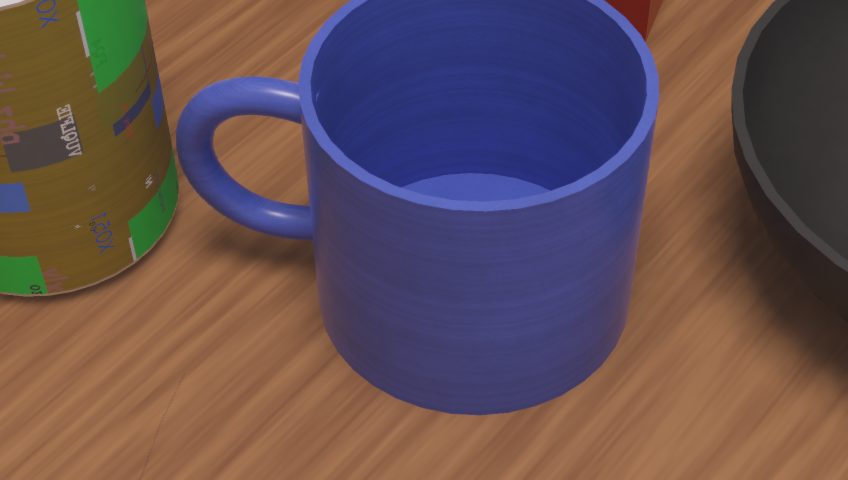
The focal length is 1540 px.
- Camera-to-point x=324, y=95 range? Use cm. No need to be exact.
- approximately 40 centimeters
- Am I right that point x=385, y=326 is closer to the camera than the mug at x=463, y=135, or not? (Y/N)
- Y
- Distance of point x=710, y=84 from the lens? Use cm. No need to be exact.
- approximately 49 centimeters
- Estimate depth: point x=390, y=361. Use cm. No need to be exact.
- approximately 40 centimeters
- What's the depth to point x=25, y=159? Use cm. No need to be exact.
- approximately 39 centimeters
